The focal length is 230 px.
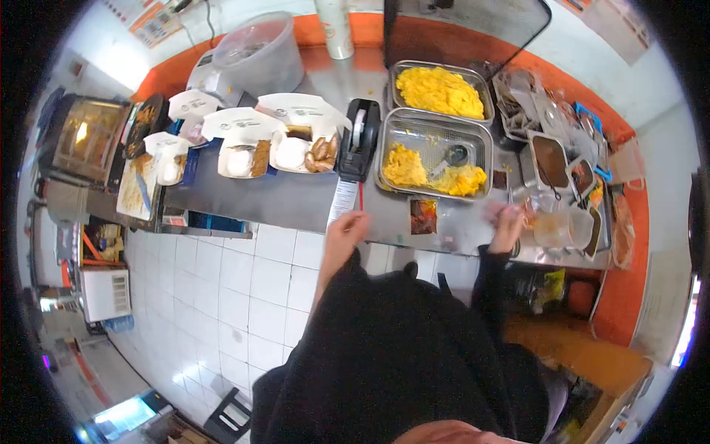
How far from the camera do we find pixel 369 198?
0.610 m

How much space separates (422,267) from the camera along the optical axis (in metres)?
1.392

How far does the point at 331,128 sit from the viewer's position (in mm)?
597

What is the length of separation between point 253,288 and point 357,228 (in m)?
1.431

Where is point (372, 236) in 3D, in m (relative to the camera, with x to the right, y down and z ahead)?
(0.028, 0.034, 0.600)

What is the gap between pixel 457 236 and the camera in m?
0.565

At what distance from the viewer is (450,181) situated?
21.59 inches

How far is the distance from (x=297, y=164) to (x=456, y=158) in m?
0.432

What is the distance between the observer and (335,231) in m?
0.388

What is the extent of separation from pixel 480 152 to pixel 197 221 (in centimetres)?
129.0

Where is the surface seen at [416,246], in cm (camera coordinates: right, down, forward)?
(14.1, 6.0, 57.7)

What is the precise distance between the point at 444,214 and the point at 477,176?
13.6cm

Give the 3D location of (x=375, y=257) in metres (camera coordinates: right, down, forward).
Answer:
(0.083, 0.213, 1.398)

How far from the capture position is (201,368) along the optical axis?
1.450 m

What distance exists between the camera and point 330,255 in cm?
37.8

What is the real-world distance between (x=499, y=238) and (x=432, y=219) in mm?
219

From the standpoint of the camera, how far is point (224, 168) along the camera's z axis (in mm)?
570
